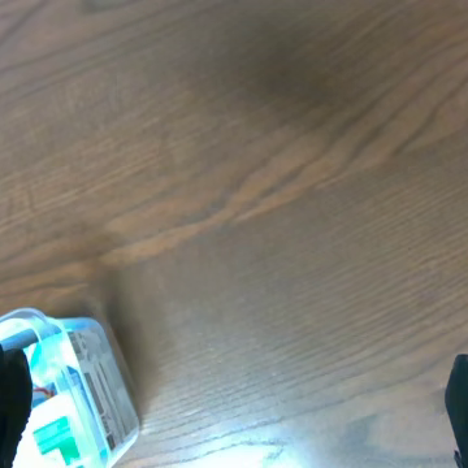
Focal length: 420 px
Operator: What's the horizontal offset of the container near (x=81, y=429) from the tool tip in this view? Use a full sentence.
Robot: Relative to the jaws, the side-to-side position of the container near (x=81, y=429) is 11 cm to the left.
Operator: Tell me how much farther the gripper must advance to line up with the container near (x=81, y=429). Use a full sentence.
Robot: Projected onto the approach axis, the distance from the fingertips to the container near (x=81, y=429) comes to 14 cm.
